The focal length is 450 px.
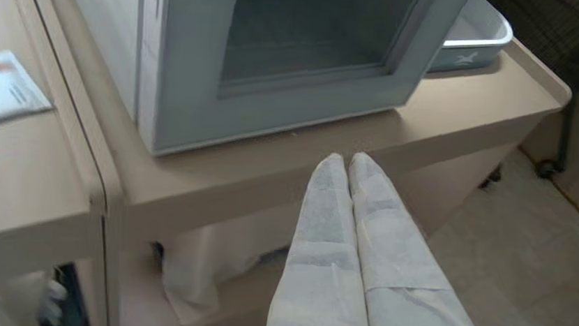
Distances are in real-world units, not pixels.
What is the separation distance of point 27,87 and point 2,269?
19.5 centimetres

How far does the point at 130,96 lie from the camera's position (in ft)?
1.675

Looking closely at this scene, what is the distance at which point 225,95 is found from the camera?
475 mm

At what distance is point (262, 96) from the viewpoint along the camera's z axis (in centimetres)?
50.3

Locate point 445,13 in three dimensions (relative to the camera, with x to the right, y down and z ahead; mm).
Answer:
(190, -181, 556)

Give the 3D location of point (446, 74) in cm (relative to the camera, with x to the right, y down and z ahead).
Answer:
(28.6, -16.0, 82.3)

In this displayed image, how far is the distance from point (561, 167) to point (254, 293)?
180.3cm

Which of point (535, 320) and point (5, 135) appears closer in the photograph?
point (5, 135)

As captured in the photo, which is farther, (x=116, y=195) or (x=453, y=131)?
(x=453, y=131)

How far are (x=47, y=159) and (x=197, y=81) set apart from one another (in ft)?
0.578

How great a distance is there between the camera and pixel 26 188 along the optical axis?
1.444 ft

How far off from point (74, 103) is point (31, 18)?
0.539ft

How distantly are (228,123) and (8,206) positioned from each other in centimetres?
22.5

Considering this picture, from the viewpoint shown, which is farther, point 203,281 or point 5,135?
point 203,281

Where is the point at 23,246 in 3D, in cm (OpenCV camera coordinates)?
(-25.5, 8.0, 44.2)

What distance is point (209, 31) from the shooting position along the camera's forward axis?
0.400 metres

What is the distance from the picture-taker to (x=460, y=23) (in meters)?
0.953

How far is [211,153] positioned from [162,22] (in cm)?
19.3

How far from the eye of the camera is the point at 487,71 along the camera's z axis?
879mm

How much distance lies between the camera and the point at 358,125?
2.135 ft

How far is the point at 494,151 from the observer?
1013mm

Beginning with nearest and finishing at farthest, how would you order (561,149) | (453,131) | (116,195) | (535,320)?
(116,195) → (453,131) → (535,320) → (561,149)

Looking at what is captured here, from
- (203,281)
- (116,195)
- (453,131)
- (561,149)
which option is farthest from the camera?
(561,149)
